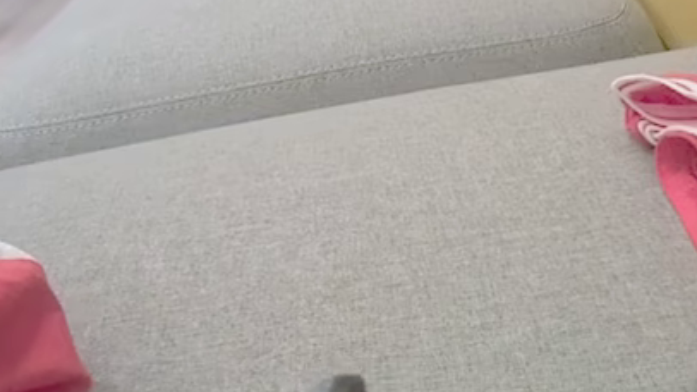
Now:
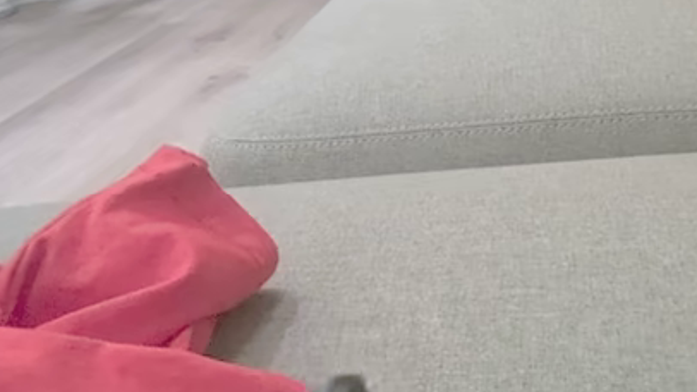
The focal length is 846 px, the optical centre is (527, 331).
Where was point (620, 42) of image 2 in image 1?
out of view
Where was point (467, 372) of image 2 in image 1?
[186, 306]
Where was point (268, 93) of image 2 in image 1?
[22, 79]
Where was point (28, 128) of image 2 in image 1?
out of view
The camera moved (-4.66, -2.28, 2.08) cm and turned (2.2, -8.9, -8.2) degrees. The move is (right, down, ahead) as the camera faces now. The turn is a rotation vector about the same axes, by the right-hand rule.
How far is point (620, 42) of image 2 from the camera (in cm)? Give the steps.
Match in image 1: out of view, so can't triangulate
Depth ≈ 68.2 cm
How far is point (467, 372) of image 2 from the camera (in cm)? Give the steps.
Match in image 1: (186, 306)
Lens distortion: small
Without the rotation = (186, 306) rotated by (-2.2, 8.9, 8.2) degrees = (335, 302)
Parallax in x = 335 - 467 = -132 px
Pixels from centre = 335 - 527 = -192 px
Depth = (focal length · move right - pixels from centre · move ahead) / parallax = (846 · (-4.66) - (-192) · 2.08) / (-132) = (-3942.36 - (-399.36)) / (-132) = -3543 / (-132) = 26.8 cm
